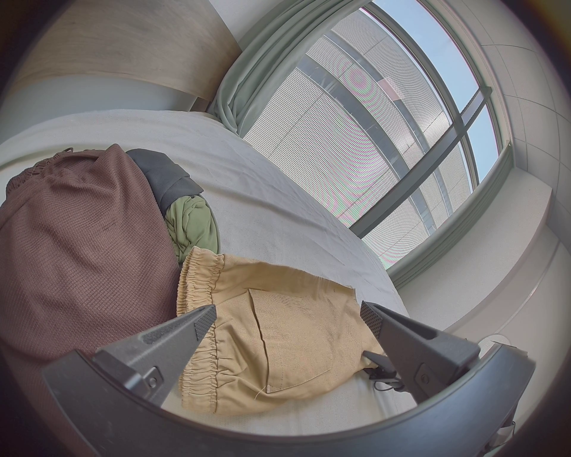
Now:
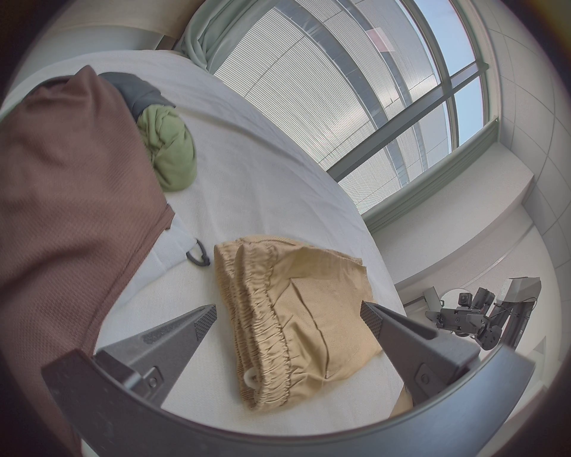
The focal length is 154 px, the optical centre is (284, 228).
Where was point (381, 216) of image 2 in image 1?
[410, 268]
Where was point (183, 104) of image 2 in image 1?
[212, 181]
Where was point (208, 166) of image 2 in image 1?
[232, 252]
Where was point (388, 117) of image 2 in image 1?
[408, 164]
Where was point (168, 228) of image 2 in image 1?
hidden
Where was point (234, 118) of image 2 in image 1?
[260, 188]
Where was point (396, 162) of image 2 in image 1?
[420, 207]
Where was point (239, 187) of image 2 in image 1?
hidden
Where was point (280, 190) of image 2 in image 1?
[301, 266]
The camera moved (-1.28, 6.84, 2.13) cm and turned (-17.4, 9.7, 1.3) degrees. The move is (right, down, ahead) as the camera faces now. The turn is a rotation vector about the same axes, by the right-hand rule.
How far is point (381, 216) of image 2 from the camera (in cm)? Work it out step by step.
Same point in image 1: (410, 268)
Lens distortion: too large to triangulate
Estimated depth ≈ 176.7 cm
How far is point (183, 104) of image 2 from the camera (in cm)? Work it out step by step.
Same point in image 1: (212, 181)
Lens distortion: too large to triangulate
Estimated depth ≈ 24.4 cm
